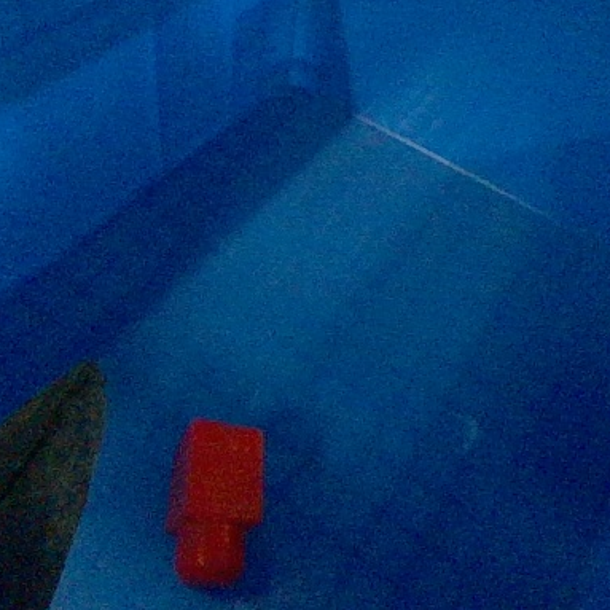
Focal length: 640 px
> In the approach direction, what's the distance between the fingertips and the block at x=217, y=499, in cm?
8.6 cm
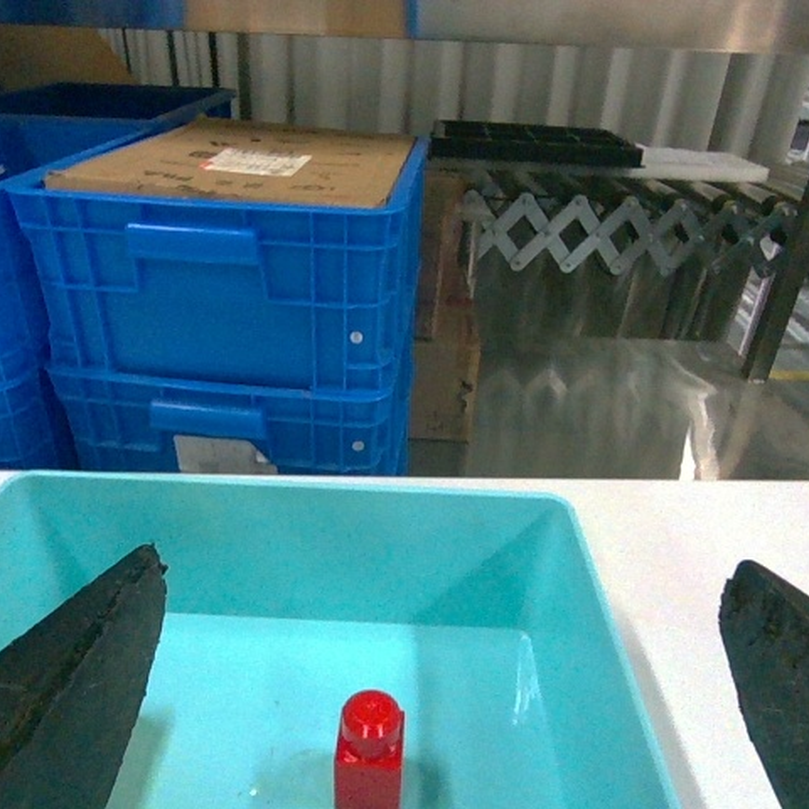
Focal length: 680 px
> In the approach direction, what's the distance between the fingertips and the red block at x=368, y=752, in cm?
10.3 cm
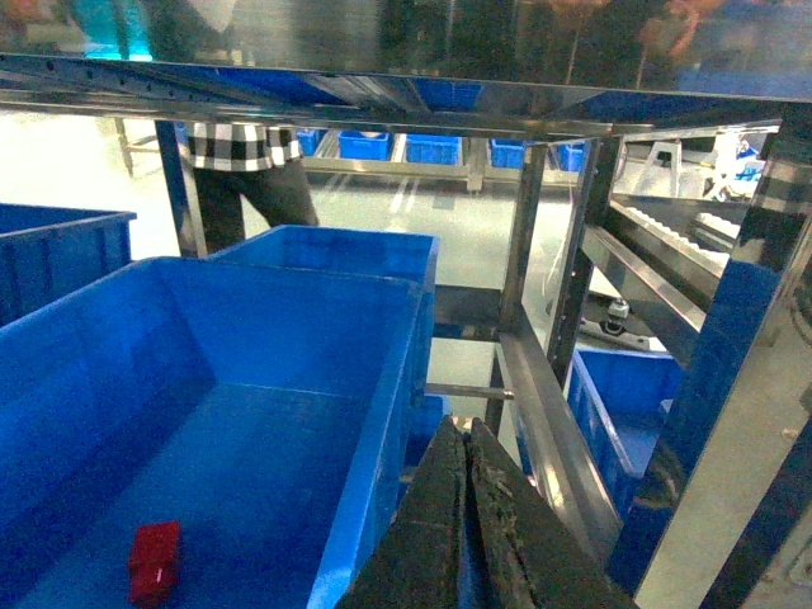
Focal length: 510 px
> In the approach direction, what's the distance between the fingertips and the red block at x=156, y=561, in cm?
15.1 cm
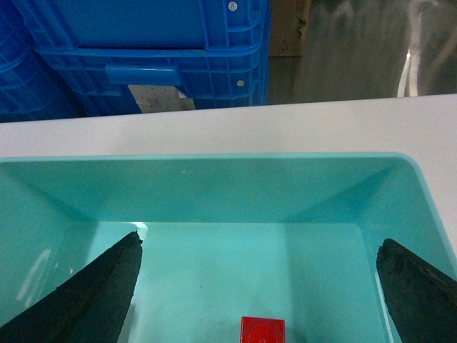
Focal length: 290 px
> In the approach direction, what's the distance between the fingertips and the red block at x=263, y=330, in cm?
3.2 cm
